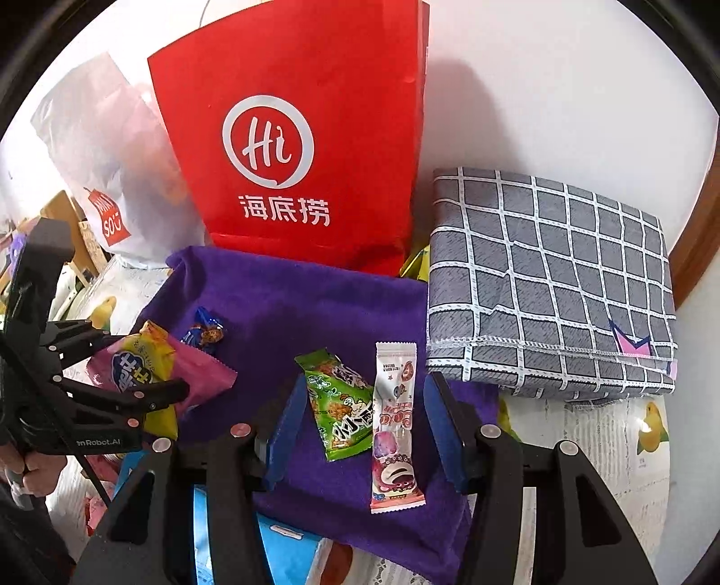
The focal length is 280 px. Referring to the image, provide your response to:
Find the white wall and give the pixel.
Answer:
[563,81]

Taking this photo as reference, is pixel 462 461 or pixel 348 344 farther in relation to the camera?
pixel 348 344

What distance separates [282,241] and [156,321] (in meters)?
0.167

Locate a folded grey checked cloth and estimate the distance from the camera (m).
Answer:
(549, 279), 0.215 m

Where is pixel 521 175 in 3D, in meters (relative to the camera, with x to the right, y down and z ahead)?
(0.176, -0.147, 0.252)

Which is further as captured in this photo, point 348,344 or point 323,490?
point 348,344

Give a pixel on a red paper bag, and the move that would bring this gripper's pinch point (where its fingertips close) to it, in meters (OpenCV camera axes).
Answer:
(297, 148), offset (-0.052, -0.153, 0.049)

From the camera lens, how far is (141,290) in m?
0.296

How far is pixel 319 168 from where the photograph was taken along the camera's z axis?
0.190 meters

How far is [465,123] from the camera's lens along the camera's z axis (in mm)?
241

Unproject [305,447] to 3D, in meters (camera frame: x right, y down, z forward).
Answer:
(-0.046, 0.109, 0.189)

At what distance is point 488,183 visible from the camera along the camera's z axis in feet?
0.846

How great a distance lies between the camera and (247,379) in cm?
22.4

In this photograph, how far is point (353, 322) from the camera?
25.6 centimetres

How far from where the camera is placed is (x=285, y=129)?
0.546ft

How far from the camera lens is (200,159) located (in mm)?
197

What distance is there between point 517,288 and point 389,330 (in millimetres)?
120

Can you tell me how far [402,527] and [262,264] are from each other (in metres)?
0.268

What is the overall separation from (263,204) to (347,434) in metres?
0.207

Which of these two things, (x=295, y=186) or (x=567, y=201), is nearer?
(x=295, y=186)
